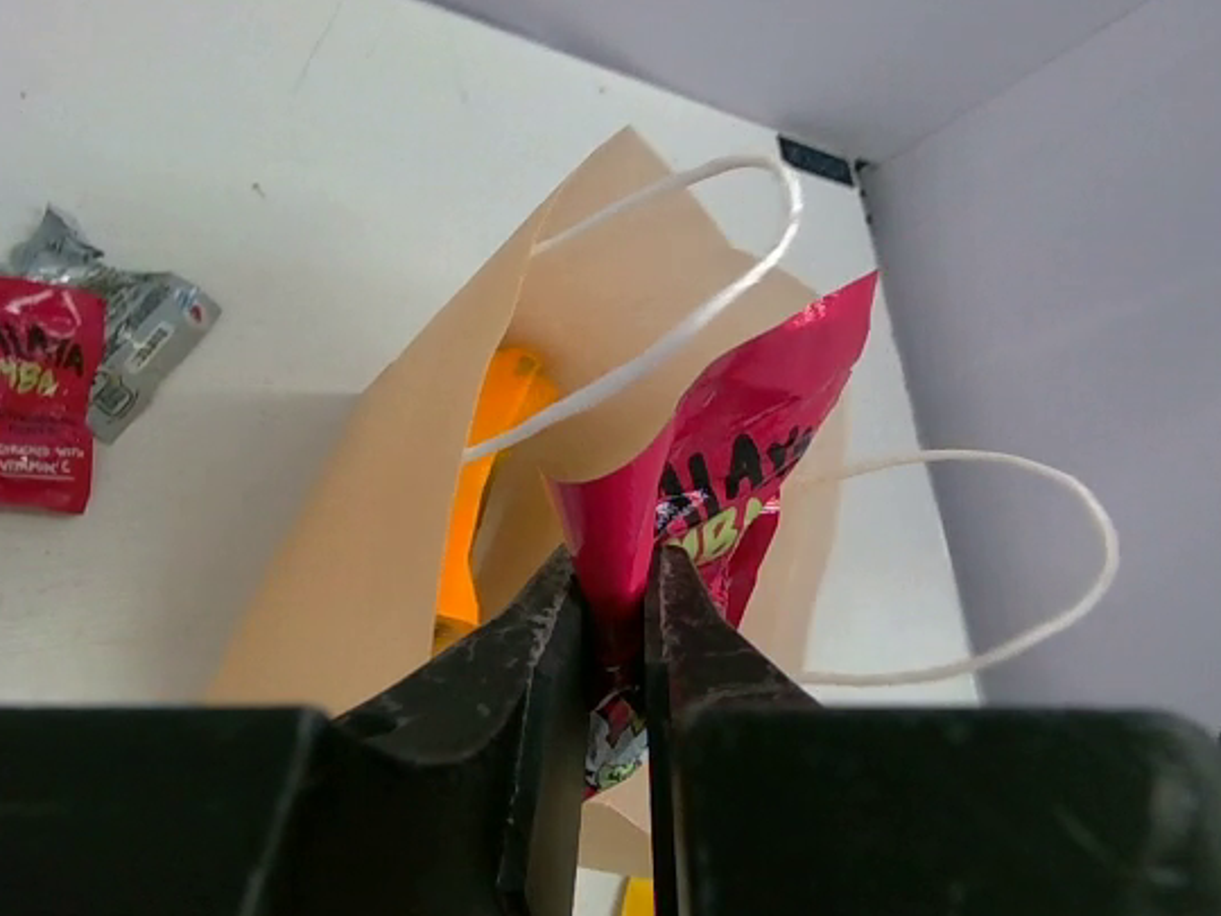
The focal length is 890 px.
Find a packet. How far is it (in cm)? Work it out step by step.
Pixel: (26, 342)
Opposite edges: (26, 281), (26, 507)
Apparent span = 507 - 281 = 226 px
Real span ≈ 9.9 cm
Depth = focal length · real span / apparent span = 890 · 9.9 / 226 = 39.0 cm
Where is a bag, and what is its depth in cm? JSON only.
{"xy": [338, 625], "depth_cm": 27.4}
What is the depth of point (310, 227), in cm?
51.1
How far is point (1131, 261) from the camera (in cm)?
75.4
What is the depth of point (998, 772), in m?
0.032
